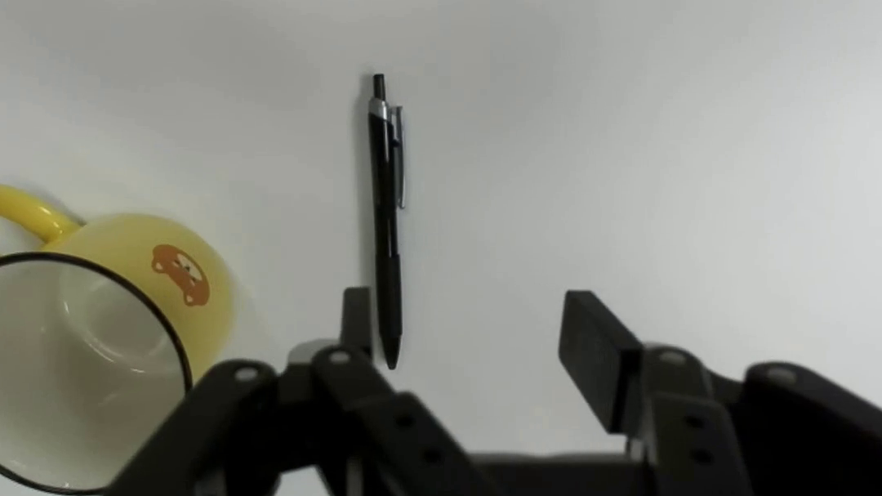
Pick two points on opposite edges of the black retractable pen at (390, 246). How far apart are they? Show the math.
Physical size ≈ 13.9 cm
Endpoints: (383, 74), (395, 367)
Size in the image = √((395 − 383)² + (367 − 74)²) = 293 px
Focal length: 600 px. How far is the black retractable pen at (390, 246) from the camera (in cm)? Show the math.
Depth = focal length × physical size ÷ size in the image = 600 × 13.9 ÷ 293 = 28.5 cm
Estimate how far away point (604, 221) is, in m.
0.27
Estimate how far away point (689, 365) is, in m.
0.12
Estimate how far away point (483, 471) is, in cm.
8.5
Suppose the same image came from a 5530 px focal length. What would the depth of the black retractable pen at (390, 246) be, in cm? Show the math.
Depth = focal length × physical size ÷ size in the image = 5530 × 13.9 ÷ 293 = 262.3 cm
